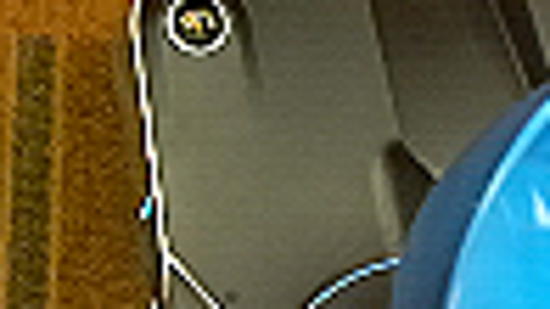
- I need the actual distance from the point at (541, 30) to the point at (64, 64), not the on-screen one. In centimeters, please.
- The real-world distance between the point at (541, 30) and the point at (64, 64) is approximately 60.4 cm.
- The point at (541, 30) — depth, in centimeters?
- The camera sees the point at (541, 30) at a depth of 54.5 cm.
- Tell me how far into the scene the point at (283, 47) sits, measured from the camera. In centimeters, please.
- The point at (283, 47) appears at a camera distance of 47.4 cm.
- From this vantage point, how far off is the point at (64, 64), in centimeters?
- The camera sees the point at (64, 64) at a depth of 70.6 cm.
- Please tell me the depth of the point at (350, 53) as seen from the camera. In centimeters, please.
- The z-distance from the camera to the point at (350, 53) is 48.5 cm.
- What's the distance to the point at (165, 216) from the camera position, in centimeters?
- In this image, the depth of the point at (165, 216) is roughly 43.1 cm.
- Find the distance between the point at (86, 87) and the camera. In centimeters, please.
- The point at (86, 87) has a depth from the camera of 71.0 cm.
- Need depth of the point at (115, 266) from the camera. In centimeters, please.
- From the lens, the point at (115, 266) is about 70.6 cm away.
